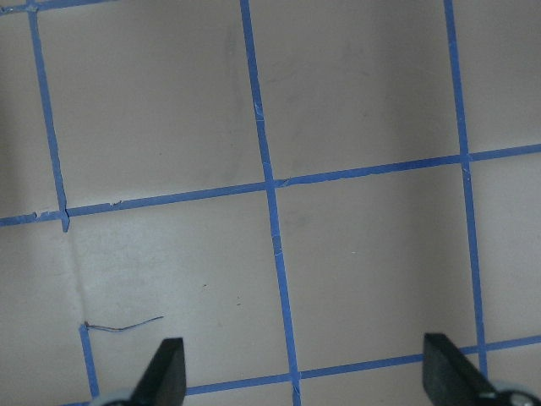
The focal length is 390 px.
distance the spot at 107,179 and the spot at 439,388
Options: 5.2 cm | 21.1 cm | 42.5 cm | 10.5 cm
Answer:
42.5 cm
Tell me which of the spot at 439,388 and the spot at 319,84 sits nearer to the lens.
Options: the spot at 319,84 | the spot at 439,388
Answer:
the spot at 439,388
At what distance from the camera does the spot at 107,179 appear?
Options: 23.5 cm | 46.1 cm
Answer:
46.1 cm
Could you work out the distance between the spot at 415,375 and the spot at 265,375?
Options: 5.3 cm | 2.8 cm | 18.9 cm | 10.0 cm
Answer:
18.9 cm
how far is the spot at 298,52 from the spot at 221,359 in real life
Options: 167.4 cm | 38.2 cm | 350.7 cm | 79.9 cm
Answer:
38.2 cm
